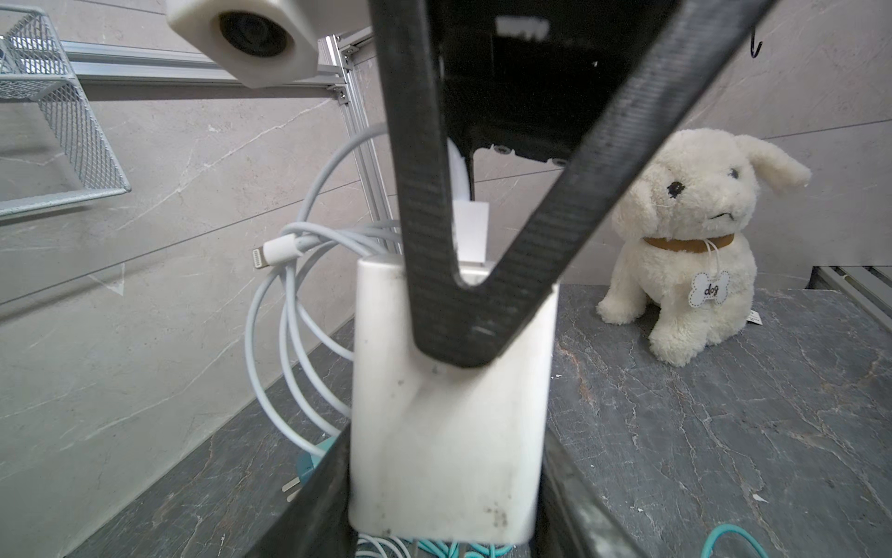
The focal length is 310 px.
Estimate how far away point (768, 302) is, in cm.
40.0
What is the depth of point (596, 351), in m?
0.389
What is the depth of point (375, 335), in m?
0.069
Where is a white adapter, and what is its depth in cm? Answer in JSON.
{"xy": [447, 431], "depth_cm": 6.7}
